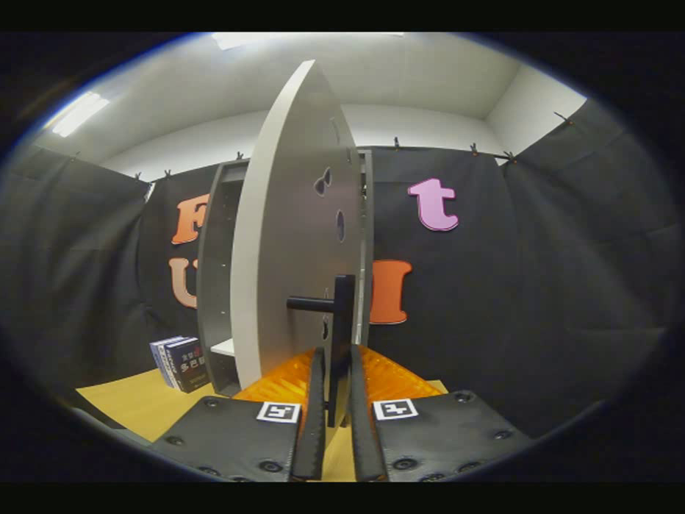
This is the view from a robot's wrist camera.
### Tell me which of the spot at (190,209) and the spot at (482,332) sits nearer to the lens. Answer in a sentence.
Of the spot at (190,209) and the spot at (482,332), nearest the camera position is the spot at (482,332).

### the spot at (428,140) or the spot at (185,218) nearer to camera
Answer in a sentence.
Of the spot at (185,218) and the spot at (428,140), the one nearer the lens is the spot at (185,218).

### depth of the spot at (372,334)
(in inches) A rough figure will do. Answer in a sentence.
From the look of it, the spot at (372,334) is 37 in from the camera.

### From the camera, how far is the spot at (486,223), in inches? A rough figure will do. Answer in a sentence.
The spot at (486,223) appears at a camera distance of 37 in.

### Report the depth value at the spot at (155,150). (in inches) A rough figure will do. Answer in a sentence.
Looking through the camera, the spot at (155,150) is about 76 in away.

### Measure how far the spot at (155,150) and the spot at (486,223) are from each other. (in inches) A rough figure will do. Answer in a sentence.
The spot at (155,150) and the spot at (486,223) are 129 in apart.

